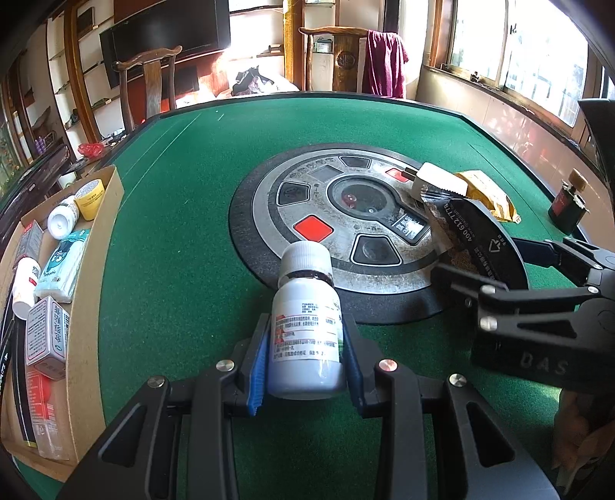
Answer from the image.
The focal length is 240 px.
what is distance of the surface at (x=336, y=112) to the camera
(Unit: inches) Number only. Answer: 14.2
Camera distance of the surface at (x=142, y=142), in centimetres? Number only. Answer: 33.4
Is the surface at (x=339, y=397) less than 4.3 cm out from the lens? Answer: nope
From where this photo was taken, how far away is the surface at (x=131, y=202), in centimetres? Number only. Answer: 20.7
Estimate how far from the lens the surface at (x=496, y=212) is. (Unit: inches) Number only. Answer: 6.5
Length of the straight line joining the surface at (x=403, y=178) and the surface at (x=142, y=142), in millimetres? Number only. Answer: 456
